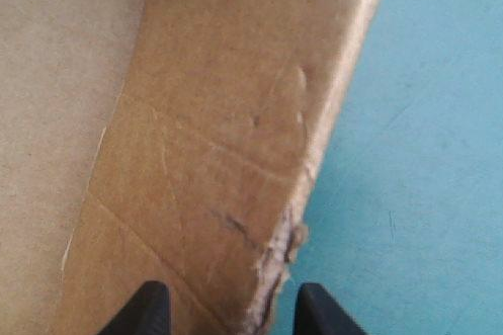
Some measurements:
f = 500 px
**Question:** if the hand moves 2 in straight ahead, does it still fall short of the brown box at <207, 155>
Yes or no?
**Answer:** no

